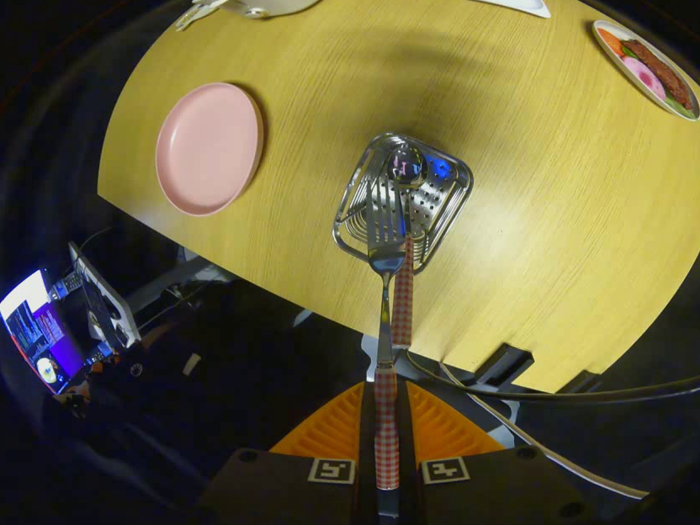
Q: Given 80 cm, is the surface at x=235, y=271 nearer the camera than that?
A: yes
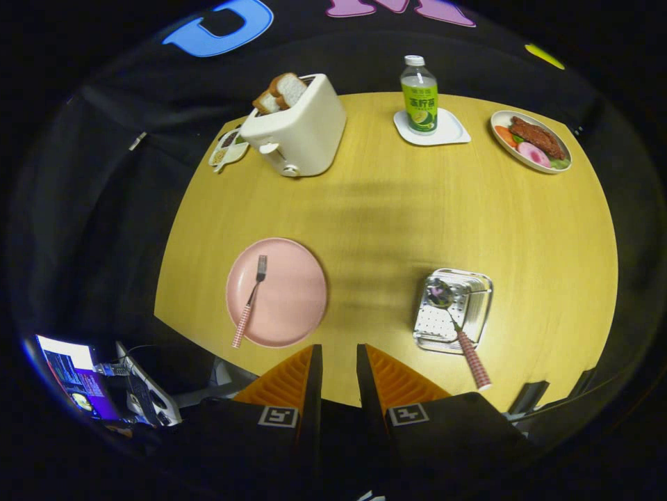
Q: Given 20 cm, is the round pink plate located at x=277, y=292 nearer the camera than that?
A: no
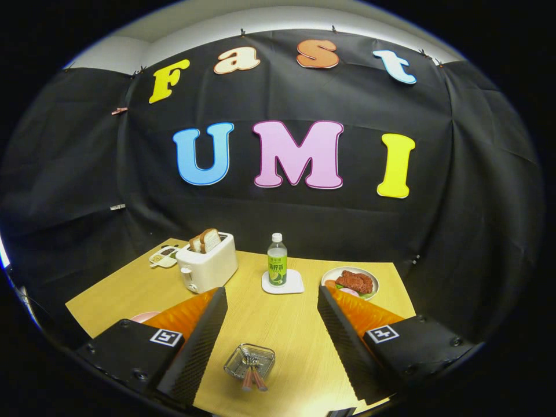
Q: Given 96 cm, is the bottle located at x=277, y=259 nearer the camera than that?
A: yes
